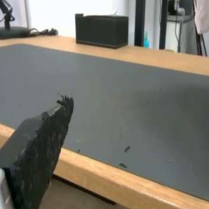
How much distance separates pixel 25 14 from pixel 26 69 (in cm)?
72.1

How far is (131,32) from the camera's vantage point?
3.737 ft

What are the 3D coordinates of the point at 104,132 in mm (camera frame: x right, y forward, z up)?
(1, 308, -34)

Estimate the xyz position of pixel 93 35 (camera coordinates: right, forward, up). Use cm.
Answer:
(-4.5, 84.3, 22.1)

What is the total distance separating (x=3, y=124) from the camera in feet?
1.166

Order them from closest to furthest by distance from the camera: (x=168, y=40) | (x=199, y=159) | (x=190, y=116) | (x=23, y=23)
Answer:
(x=199, y=159)
(x=190, y=116)
(x=23, y=23)
(x=168, y=40)

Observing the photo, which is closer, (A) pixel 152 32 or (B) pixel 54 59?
(B) pixel 54 59

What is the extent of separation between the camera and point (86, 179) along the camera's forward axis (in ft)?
0.837

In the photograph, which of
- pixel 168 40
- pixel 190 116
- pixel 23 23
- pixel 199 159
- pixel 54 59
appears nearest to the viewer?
pixel 199 159

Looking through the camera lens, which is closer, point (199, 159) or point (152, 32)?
point (199, 159)

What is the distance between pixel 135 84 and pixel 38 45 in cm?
52.8

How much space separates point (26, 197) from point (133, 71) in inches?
19.12

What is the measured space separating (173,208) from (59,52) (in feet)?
2.003

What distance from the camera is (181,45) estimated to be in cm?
216.5

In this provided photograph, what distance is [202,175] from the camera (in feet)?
0.706

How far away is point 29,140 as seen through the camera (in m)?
0.098

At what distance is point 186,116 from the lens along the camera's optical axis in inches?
13.16

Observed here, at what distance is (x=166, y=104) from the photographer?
0.377 m

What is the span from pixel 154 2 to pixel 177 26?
0.638 metres

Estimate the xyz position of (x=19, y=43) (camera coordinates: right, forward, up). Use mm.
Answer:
(-336, 844, 184)

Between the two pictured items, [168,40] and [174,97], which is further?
[168,40]

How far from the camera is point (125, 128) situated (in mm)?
315

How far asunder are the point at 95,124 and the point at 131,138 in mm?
68
